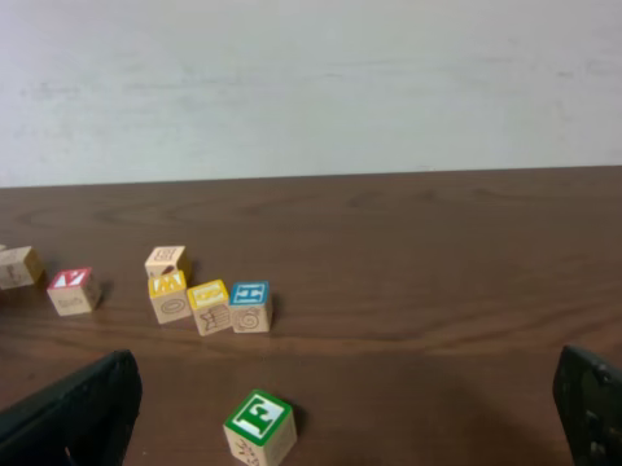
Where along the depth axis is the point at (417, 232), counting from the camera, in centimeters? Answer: About 45.8 centimeters from the camera.
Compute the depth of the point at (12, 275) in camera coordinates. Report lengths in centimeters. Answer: The depth is 42.7 centimeters.
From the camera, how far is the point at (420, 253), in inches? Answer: 16.7 inches or so.
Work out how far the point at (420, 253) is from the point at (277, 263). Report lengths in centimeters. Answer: Somewhere around 14.5 centimeters.
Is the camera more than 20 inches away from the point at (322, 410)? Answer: No
